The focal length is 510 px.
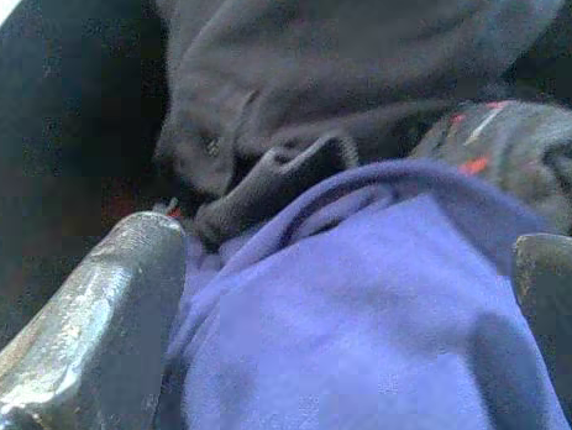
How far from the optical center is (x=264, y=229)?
161mm

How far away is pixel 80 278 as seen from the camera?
70mm

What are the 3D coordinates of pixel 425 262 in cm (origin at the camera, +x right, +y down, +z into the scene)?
(3.4, 1.2, 12.3)

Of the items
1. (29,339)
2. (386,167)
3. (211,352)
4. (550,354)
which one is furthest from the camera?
(386,167)

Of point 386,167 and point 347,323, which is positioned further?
point 386,167

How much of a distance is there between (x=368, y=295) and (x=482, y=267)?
0.123 feet

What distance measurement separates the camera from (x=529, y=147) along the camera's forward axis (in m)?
0.176

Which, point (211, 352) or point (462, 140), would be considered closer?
point (211, 352)

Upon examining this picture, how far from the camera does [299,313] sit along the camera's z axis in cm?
11.5

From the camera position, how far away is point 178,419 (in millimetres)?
116

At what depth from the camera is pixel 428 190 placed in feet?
0.522

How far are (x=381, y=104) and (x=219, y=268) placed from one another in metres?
0.089

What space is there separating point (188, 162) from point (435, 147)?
0.106m

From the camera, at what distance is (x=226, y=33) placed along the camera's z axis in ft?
0.637

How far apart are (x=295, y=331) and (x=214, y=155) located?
0.386 ft

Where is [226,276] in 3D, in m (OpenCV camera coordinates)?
(-0.017, 0.018, 0.147)

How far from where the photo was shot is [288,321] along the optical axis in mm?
114

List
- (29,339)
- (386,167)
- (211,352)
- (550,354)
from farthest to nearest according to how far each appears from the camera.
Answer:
(386,167) → (211,352) → (550,354) → (29,339)

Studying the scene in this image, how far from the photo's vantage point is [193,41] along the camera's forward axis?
0.683ft

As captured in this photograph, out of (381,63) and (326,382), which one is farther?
(381,63)

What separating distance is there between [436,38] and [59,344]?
0.170 metres

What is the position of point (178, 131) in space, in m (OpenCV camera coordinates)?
(-0.046, -0.036, 0.218)
